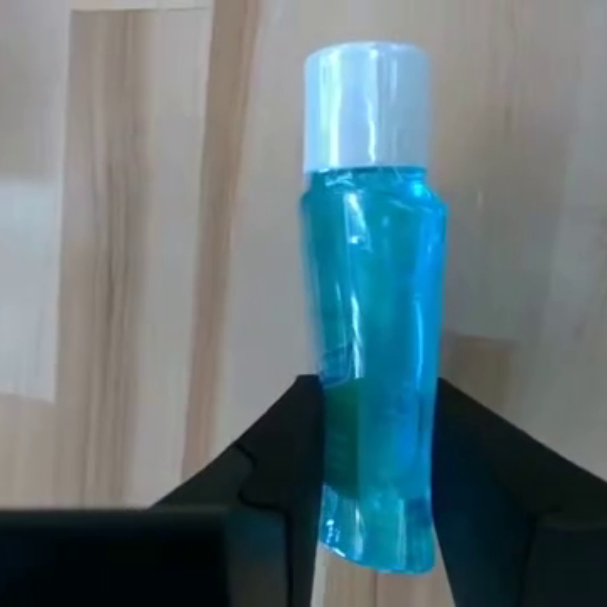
I'm curious how wide the white cap is. Answer in millimeters. about 21 mm
